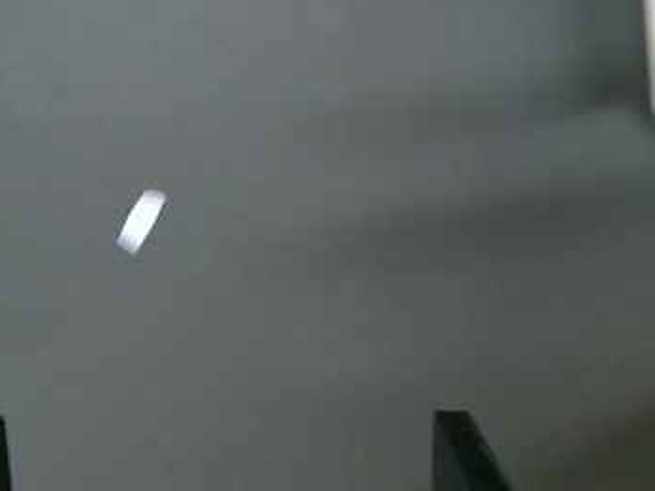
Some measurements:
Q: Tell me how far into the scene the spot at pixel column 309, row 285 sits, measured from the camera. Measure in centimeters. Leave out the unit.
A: 51.6
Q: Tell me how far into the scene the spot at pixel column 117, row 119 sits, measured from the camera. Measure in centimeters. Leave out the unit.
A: 47.4
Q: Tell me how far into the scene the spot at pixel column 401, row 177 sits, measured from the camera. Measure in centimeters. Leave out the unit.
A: 49.0
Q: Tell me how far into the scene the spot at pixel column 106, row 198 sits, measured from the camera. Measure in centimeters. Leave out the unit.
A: 49.3
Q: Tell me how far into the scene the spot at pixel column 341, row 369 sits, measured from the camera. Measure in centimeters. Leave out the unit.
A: 53.9
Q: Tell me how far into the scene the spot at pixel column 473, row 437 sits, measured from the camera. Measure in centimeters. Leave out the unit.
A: 13.8
